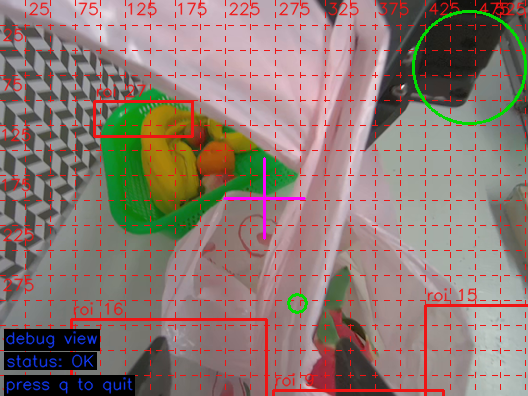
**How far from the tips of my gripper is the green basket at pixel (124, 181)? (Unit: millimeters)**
392mm.

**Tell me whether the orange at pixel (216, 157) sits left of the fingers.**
Yep.

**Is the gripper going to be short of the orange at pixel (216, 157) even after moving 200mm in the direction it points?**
Yep.

